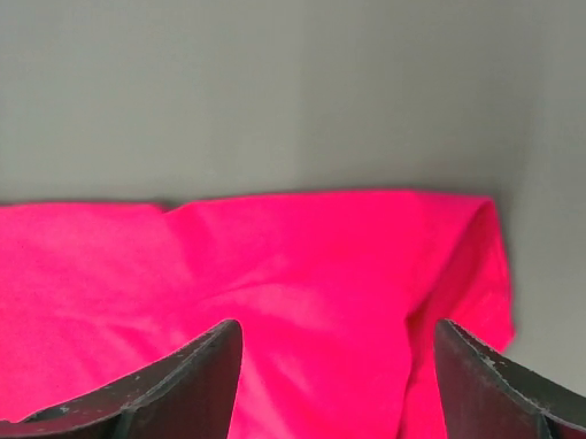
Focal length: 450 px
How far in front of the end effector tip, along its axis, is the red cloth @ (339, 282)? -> 8.2 centimeters.
